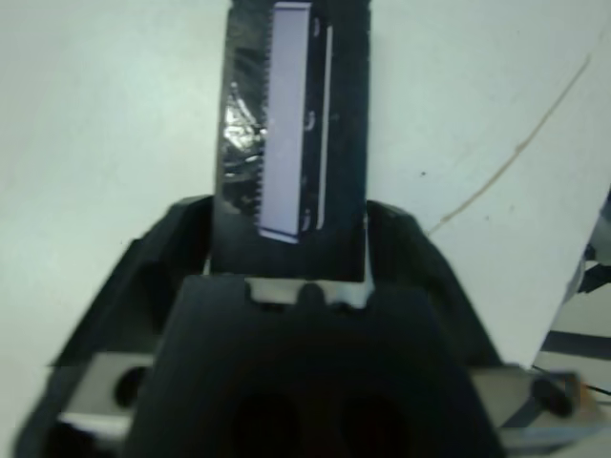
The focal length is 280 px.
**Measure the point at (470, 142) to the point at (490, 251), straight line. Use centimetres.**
5.6 cm

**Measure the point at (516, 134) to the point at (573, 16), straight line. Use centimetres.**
10.0 cm

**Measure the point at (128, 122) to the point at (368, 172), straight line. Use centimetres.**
10.9 cm

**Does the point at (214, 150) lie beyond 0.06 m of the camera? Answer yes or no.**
yes

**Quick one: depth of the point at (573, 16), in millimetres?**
161 mm

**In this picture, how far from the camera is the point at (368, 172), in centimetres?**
13.4 cm

